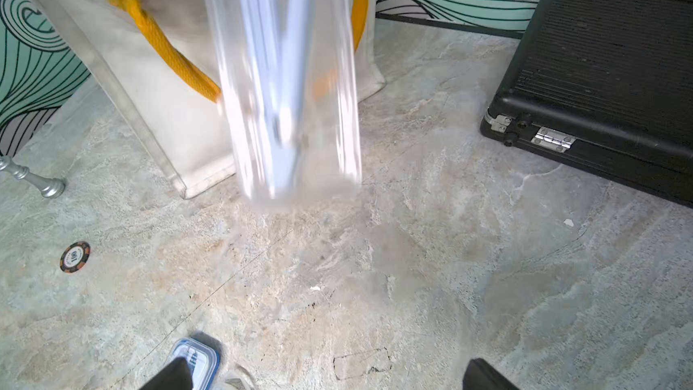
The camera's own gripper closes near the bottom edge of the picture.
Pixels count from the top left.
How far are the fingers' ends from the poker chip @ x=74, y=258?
approx. 43.0 centimetres
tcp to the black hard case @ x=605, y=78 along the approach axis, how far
approx. 24.2 centimetres
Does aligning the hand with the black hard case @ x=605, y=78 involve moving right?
yes
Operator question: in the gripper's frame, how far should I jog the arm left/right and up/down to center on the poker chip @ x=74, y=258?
left 33.6 centimetres, then down 11.9 centimetres
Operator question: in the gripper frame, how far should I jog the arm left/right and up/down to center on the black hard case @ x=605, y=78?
right 27.9 centimetres, then up 8.3 centimetres
